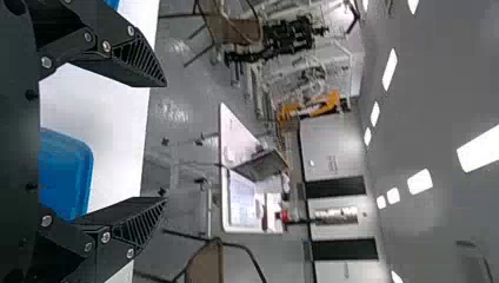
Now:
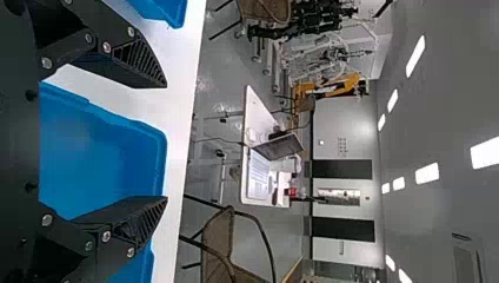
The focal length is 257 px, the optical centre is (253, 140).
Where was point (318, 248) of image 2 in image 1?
[321, 274]
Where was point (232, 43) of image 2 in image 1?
[208, 68]
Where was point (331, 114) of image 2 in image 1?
[317, 134]
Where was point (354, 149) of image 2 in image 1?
[345, 166]
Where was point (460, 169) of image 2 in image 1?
[452, 173]
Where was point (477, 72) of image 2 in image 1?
[449, 77]
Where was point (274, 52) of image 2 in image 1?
[254, 77]
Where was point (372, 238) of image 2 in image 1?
[376, 256]
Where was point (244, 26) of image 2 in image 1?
[219, 52]
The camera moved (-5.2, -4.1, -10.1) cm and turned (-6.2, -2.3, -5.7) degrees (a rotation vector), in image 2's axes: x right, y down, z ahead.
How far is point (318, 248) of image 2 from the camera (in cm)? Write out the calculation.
In image 1: (321, 274)
Lens distortion: small
Corrected for the turn = (321, 274) rotated by (6.2, 2.3, 5.7) degrees = (317, 248)
Parallax in x = 317 - 318 = -1 px, too small to triangulate
Depth by eye ~ 800.5 cm
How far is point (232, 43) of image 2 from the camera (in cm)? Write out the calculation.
In image 1: (208, 68)
Lens distortion: small
Corrected for the turn = (208, 68) rotated by (6.2, 2.3, 5.7) degrees = (226, 34)
Parallax in y = 34 - 43 = -9 px, too small to triangulate
Depth by eye ~ 299.3 cm
